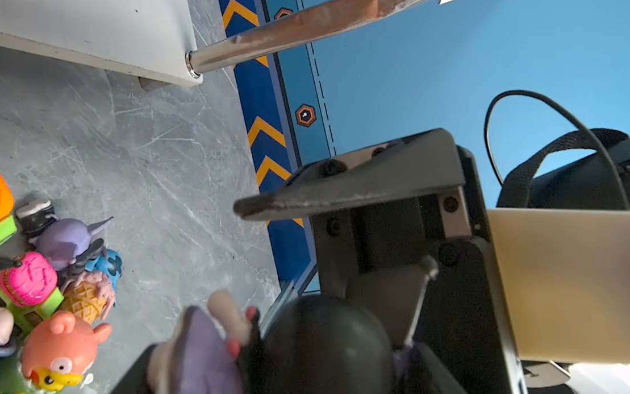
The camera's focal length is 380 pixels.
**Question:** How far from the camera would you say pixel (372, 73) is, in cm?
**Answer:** 75.9 cm

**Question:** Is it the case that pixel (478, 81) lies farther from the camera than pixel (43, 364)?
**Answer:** yes

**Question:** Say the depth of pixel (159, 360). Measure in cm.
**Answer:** 7.7 cm

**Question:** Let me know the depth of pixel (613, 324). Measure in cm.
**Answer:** 12.3 cm

